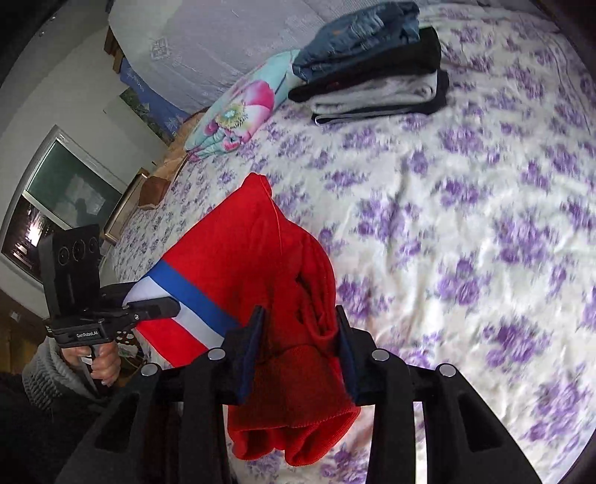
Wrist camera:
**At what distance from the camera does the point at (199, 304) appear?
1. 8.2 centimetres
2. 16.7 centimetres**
2

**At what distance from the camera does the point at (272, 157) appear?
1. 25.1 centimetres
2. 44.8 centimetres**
2

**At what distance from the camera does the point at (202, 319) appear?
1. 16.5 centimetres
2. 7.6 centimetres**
1

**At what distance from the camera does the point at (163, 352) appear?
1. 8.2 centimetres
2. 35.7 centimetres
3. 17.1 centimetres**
3

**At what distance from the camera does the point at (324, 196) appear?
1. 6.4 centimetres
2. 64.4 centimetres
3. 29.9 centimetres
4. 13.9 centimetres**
3

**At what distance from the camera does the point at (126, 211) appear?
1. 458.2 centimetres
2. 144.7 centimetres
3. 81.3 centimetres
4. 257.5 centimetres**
2

